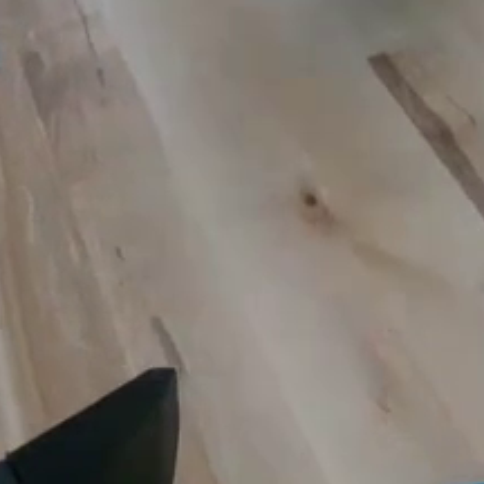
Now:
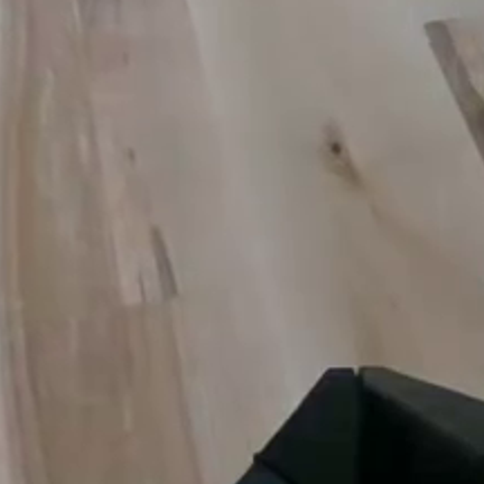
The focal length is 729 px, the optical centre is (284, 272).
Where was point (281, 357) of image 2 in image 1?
[297, 412]
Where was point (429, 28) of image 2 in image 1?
[373, 61]
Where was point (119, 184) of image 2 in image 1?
[113, 282]
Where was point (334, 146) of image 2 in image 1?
[309, 197]
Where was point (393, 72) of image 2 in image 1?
[347, 112]
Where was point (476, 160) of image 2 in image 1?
[444, 176]
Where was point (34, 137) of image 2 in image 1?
[26, 257]
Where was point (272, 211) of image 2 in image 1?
[260, 273]
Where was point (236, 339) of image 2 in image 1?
[251, 405]
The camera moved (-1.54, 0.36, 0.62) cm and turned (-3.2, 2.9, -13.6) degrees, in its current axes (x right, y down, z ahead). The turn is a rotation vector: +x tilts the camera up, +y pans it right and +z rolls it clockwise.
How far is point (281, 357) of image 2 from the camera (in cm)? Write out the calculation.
In image 1: (297, 412)
Lens distortion: small
With the camera's turn undone = (297, 412) rotated by (3.2, -2.9, 13.6) degrees = (232, 366)
Parallax in x = 232 − 281 = -49 px
Pixels from centre = 232 − 284 = -52 px
Depth = (focal length × move right − pixels from centre × move ahead) / parallax = (729 × (-1.54) − (-52) × 0.62) / (-49) = (-1122.66 − (-32.24)) / (-49) = -1090.42 / (-49) = 22.3 cm
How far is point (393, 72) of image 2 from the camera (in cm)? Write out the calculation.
In image 1: (347, 112)
Lens distortion: small
With the camera's turn undone = (347, 112) rotated by (3.2, -2.9, 13.6) degrees = (352, 85)
Parallax in x = 352 − 393 = -41 px
Pixels from centre = 352 − 284 = 68 px
Depth = (focal length × move right − pixels from centre × move ahead) / parallax = (729 × (-1.54) − 68 × 0.62) / (-41) = (-1122.66 − 42.16) / (-41) = -1164.82 / (-41) = 28.4 cm
